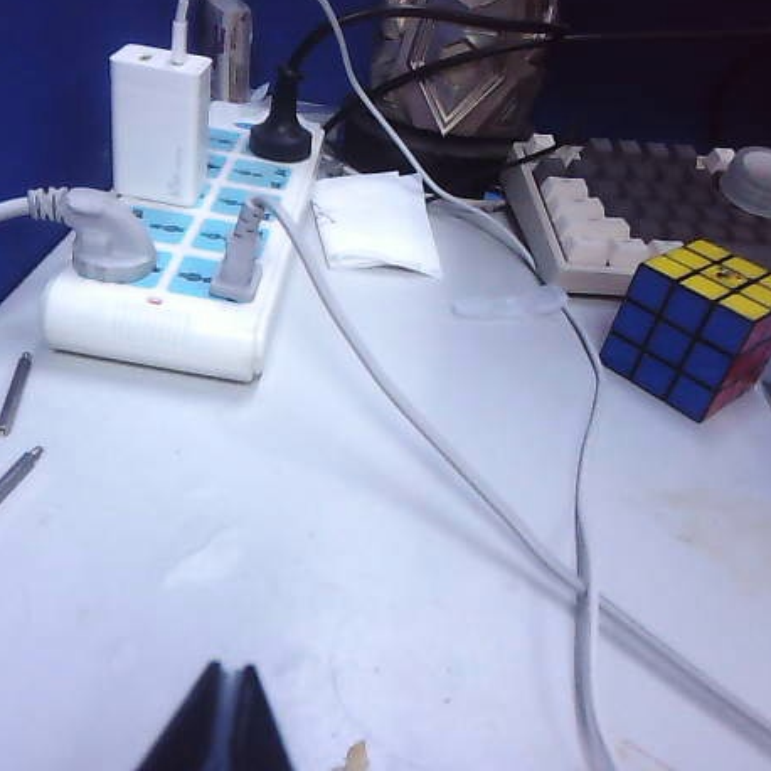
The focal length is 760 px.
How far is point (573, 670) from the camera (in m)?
0.25
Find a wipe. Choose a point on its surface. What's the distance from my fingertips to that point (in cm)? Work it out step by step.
Where the fingertips would meet: pixel (230, 675), depth: about 9.5 cm
Wipe: pixel (371, 214), depth: about 47.4 cm
Forward = object depth - fingertip depth = 47.4 - 9.5 = 37.9 cm
Right of the fingertips: about 5.0 cm
Down from the fingertips: about -13.4 cm
Total distance = sqrt(forward^2 + right^2 + down^2) = sqrt(37.9^2 + 5.0^2 + (-13.4)^2) = 40.5 cm
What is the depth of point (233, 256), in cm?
33.1
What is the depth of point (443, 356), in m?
0.38
